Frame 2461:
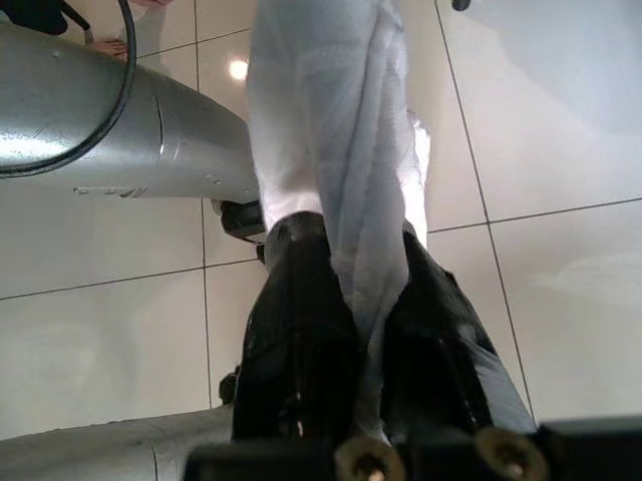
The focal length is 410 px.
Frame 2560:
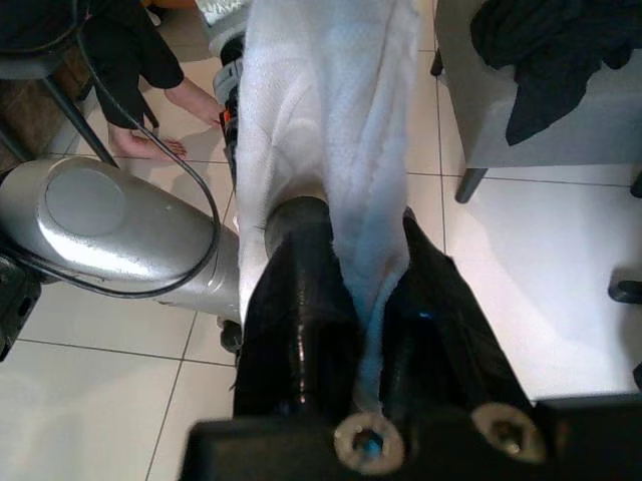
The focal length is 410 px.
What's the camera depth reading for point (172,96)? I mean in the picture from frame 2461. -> 28.9 centimeters
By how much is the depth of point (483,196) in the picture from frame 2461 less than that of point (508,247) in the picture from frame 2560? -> 21.5 centimeters
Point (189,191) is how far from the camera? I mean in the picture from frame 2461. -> 35.7 centimeters
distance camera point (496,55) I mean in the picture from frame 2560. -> 75.6 centimeters
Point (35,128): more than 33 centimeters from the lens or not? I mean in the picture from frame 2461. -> no
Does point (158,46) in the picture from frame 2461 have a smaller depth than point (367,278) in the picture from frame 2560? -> no
